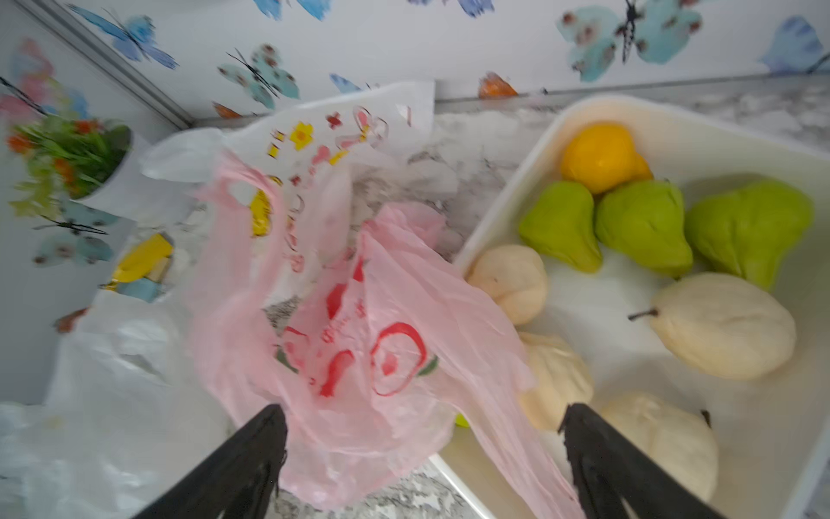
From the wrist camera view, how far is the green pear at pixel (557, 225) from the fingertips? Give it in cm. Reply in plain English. Distance from the fingertips to the green pear at pixel (557, 225): 23.2 centimetres.
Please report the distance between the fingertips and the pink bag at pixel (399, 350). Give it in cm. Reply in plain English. Straight-line range from the fingertips to the pink bag: 11.6 centimetres.
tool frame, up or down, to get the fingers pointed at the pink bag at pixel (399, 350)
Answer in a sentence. For pointing at the pink bag at pixel (399, 350), the required vertical shift in the tool frame is down.
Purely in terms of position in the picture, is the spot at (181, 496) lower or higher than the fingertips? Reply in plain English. In the picture, the spot at (181, 496) appears lower than the fingertips.
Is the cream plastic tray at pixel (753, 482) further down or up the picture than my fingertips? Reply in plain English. In the picture, the cream plastic tray at pixel (753, 482) appears further down.
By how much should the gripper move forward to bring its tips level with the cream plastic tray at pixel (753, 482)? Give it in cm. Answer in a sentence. Counting only the direction the gripper points, the cream plastic tray is ahead of the jaw tips by 5.6 centimetres.
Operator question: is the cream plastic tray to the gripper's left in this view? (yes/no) no
